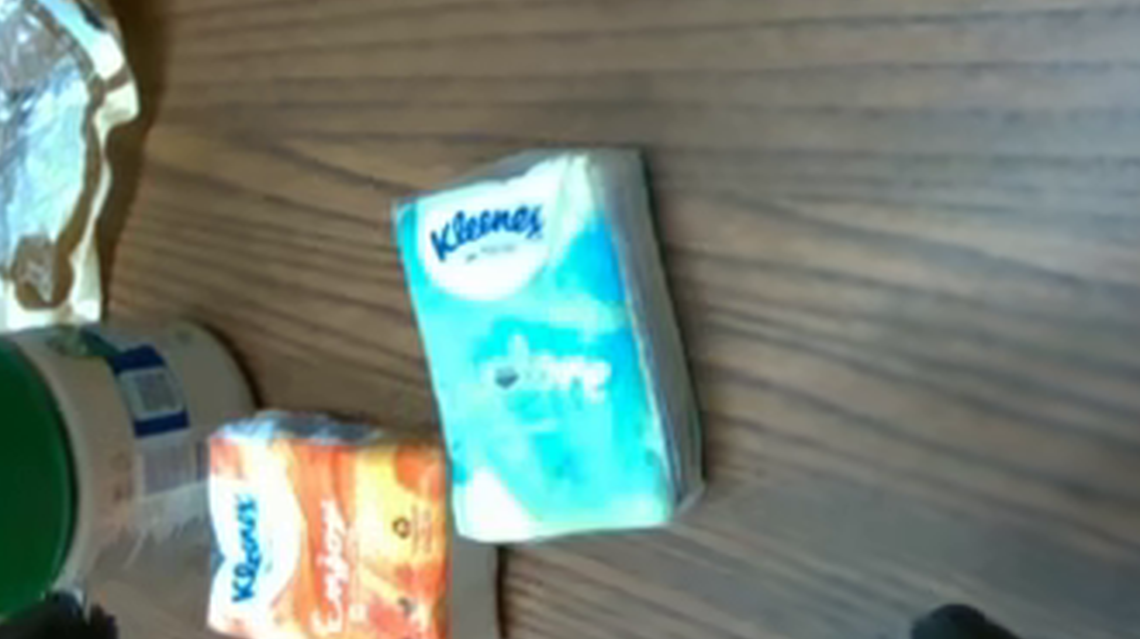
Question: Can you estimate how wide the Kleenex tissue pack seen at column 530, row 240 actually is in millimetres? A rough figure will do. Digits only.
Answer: 51

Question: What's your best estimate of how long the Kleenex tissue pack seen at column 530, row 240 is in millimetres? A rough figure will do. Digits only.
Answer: 74

